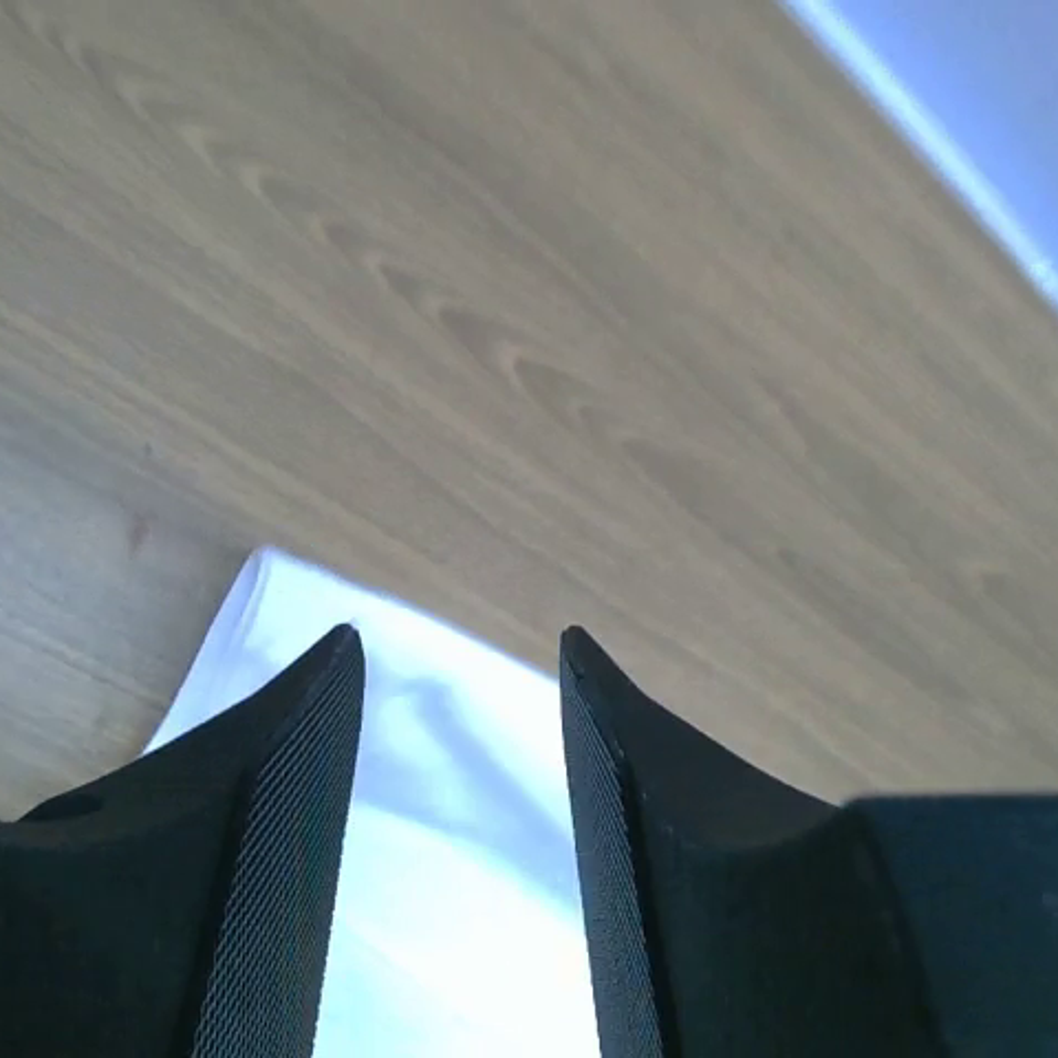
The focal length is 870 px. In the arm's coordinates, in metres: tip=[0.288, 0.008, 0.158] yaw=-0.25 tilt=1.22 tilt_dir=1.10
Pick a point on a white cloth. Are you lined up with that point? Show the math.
White cloth: at (459, 926)
Where the gripper would land, going straight down: (244, 711)
Offset right in the picture: about 0.076 m
Offset up in the picture: about -0.066 m
Picture right, in the arm's axes = (cos(yaw), sin(yaw)) = (cos(-0.25), sin(-0.25)) = (0.969, -0.247)
Picture up, in the arm's axes = (-sin(yaw), cos(yaw)) = (0.247, 0.969)
Move = offset right * picture right + offset up * picture up = 0.076 * (0.969, -0.247) + (-0.066) * (0.247, 0.969) = (0.057, -0.083) m
Goal = tip + move = (0.288, 0.008) + (0.057, -0.083) = (0.345, -0.075) m
Distance to move = sqrt(0.057^2 + (-0.083)^2) = 0.101 m
Lined up (within 0.02 m)? 0.101 >= 0.02, so no
